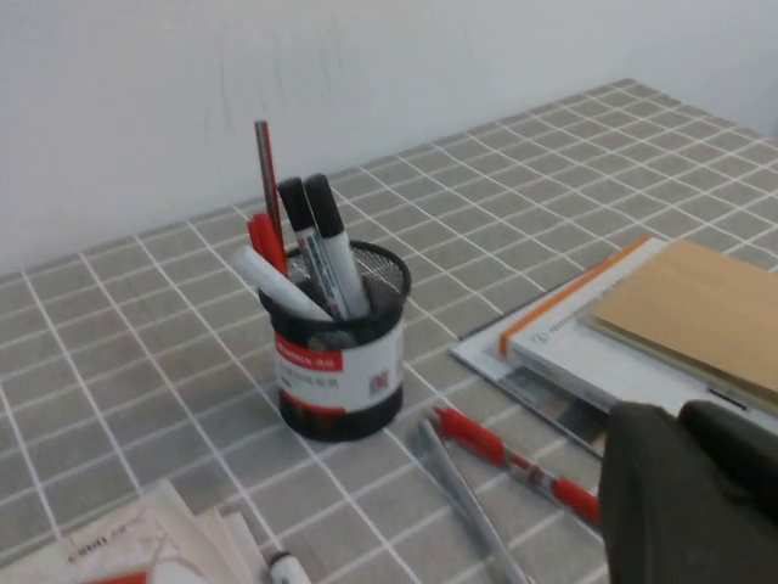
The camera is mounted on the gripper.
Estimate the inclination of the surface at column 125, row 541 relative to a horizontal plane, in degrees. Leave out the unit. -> 1
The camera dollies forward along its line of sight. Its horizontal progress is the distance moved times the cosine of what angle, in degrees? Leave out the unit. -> 35
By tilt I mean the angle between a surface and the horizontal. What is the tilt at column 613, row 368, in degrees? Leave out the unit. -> 0
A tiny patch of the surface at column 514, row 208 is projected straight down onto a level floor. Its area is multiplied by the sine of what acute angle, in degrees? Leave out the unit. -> 90
